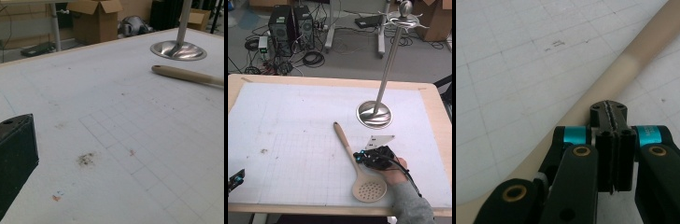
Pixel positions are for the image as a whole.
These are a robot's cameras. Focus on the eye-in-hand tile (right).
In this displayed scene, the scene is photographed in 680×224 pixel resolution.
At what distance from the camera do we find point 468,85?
0.137m

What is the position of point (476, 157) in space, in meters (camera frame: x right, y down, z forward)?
(-0.048, 0.024, 0.110)

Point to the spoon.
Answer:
(607, 84)

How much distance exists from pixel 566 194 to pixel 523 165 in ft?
0.171

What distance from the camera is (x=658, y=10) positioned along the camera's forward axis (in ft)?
0.513

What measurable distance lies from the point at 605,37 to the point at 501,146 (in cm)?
10.2

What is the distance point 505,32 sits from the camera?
0.157 metres

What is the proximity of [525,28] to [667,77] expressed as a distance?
0.361 ft

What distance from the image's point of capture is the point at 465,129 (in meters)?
0.120

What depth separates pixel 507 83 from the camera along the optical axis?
13.3cm

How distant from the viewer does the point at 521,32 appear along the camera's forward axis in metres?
0.157

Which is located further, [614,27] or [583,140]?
[614,27]

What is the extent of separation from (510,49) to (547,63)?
0.101 ft

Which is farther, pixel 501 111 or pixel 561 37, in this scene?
pixel 561 37

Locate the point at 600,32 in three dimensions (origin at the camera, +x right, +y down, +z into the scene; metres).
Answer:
(0.024, -0.059, 0.149)

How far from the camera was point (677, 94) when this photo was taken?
0.116 meters

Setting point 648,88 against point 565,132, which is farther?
point 648,88

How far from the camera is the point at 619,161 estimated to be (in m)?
0.073
